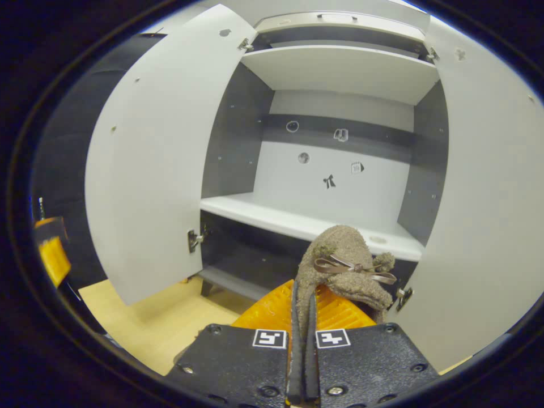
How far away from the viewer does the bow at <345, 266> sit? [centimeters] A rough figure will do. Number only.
12
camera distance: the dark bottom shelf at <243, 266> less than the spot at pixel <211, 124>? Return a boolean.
False
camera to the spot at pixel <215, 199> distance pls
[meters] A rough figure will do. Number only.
0.44
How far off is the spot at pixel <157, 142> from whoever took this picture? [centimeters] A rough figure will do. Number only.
25
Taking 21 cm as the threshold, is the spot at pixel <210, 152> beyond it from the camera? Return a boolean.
True
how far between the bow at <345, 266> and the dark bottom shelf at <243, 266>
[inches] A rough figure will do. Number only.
16
